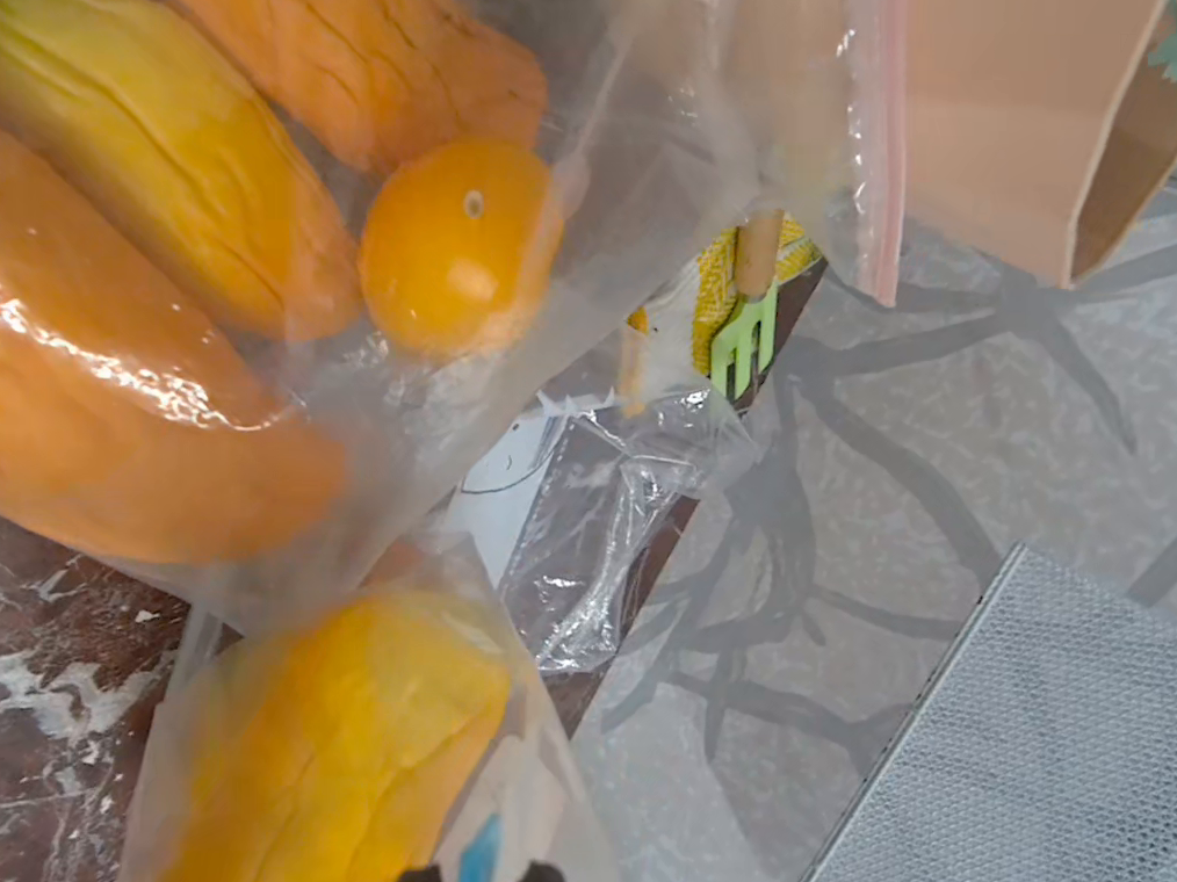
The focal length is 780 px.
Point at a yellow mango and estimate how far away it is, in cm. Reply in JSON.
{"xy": [74, 60], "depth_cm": 15.6}
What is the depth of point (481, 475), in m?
0.389
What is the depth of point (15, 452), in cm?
16.1
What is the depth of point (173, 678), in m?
0.306
